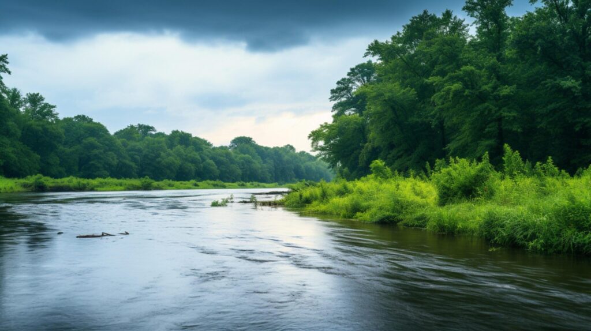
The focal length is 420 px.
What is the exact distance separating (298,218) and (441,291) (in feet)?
49.7

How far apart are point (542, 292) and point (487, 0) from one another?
32250 millimetres

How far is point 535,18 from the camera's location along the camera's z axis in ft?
94.3

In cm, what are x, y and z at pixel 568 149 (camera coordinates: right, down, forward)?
(1784, -107, 2756)

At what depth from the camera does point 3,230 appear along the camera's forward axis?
1645 centimetres

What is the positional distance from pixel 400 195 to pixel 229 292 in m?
13.6

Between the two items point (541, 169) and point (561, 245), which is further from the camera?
point (541, 169)

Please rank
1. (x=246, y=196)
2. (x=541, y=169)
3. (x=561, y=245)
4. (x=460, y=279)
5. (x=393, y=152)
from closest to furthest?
1. (x=460, y=279)
2. (x=561, y=245)
3. (x=541, y=169)
4. (x=393, y=152)
5. (x=246, y=196)

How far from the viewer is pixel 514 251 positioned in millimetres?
11875

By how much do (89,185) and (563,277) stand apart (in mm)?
74696

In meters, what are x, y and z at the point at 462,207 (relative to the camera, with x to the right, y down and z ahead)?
(6.50, 1.65, 16.42)

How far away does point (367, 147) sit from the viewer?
45.7 meters

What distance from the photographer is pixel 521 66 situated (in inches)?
1142

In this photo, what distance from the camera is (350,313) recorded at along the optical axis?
6617mm

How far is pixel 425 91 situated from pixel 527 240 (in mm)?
30632

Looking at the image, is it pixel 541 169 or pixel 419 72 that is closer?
pixel 541 169

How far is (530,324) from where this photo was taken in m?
6.03

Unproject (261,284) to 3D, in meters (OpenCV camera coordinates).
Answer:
(-0.68, 2.38, 8.47)

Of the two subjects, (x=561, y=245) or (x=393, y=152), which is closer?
(x=561, y=245)

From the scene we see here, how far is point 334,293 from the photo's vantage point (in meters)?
7.81

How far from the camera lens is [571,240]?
1093 centimetres

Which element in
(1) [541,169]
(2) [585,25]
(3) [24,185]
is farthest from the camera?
(3) [24,185]

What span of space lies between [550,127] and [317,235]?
64.0ft
